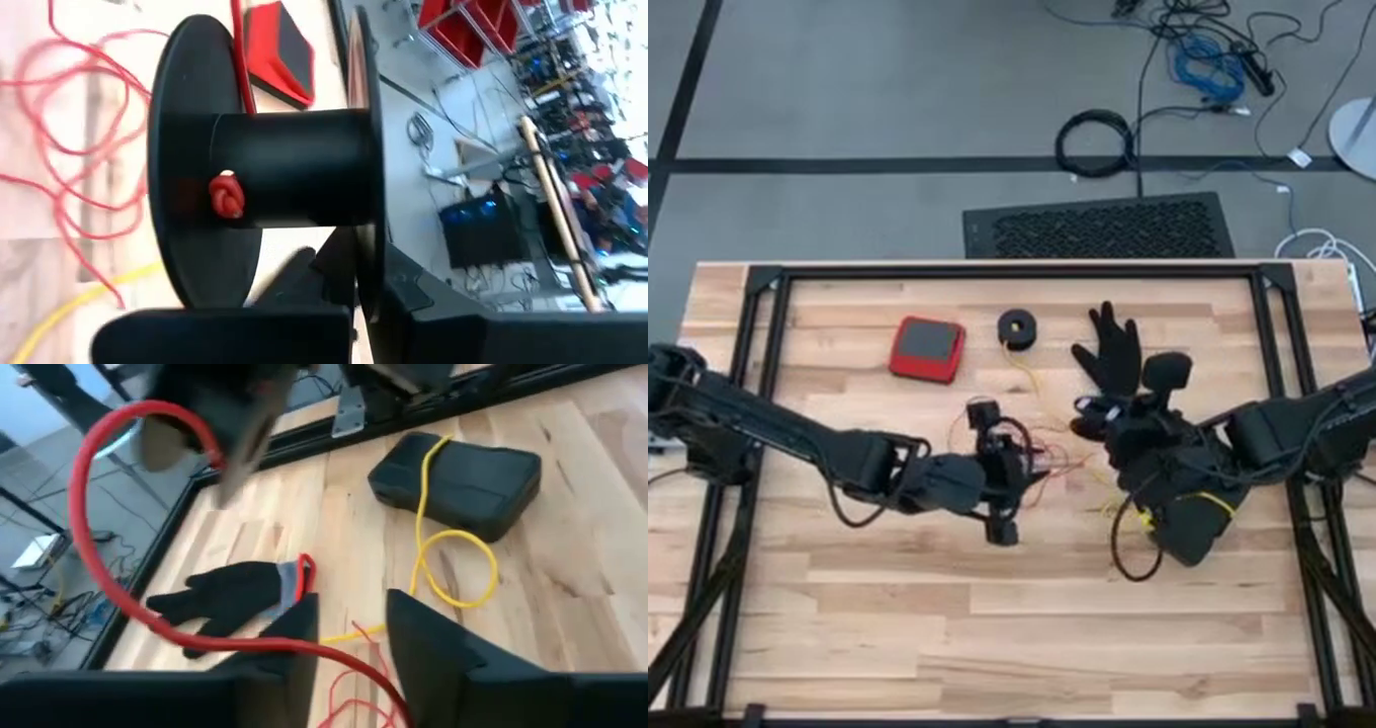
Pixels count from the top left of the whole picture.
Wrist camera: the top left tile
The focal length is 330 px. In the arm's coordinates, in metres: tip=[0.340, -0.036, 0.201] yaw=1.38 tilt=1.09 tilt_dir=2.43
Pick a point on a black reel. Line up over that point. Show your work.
Black reel: pixel (289, 167)
Where the gripper would land: (146, 308)
Error right in the image ≈ -0.033 m (measured in the arm's xy plane; from this camera angle, the point appears right of the landing spot)
Error up in the image ≈ 0.011 m
Image right, in the arm's axes = (cos(yaw), sin(yaw)) = (cos(1.38), sin(1.38)) = (0.190, 0.982)
Image up, in the arm's axes = (-sin(yaw), cos(yaw)) = (-0.982, 0.190)
Move = error right * image right + error up * image up = -0.033 * (0.190, 0.982) + 0.011 * (-0.982, 0.190) = (-0.017, -0.030) m
New position = tip + move = (0.340, -0.036) + (-0.017, -0.030) = (0.323, -0.066) m
Distance to move = sqrt((-0.017)^2 + (-0.030)^2) = 0.034 m
Lined up already (within 0.02 m)? 0.034 >= 0.02, so no
